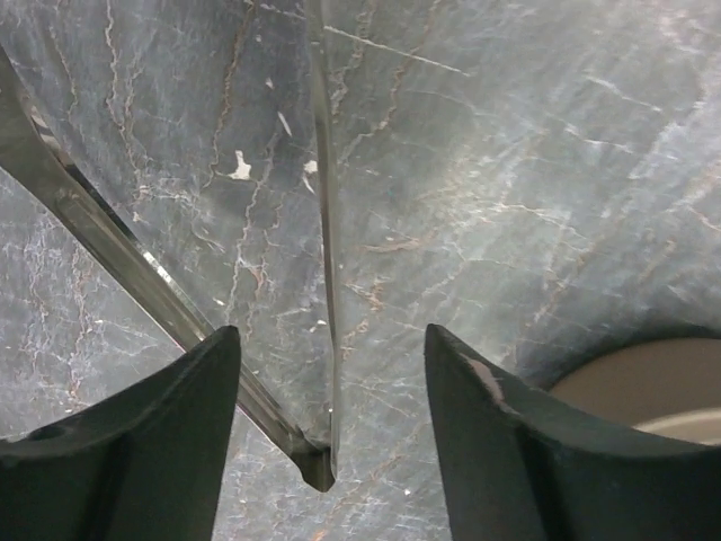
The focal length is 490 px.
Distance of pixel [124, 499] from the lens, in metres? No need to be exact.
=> ~0.06 metres
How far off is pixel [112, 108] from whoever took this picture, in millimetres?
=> ~150 millimetres
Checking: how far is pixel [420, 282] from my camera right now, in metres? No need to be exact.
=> ~0.19 metres
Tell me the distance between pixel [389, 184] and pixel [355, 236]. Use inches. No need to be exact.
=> ~1 inch
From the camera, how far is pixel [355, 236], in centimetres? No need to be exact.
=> ~18 centimetres
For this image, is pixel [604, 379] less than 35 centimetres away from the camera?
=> Yes
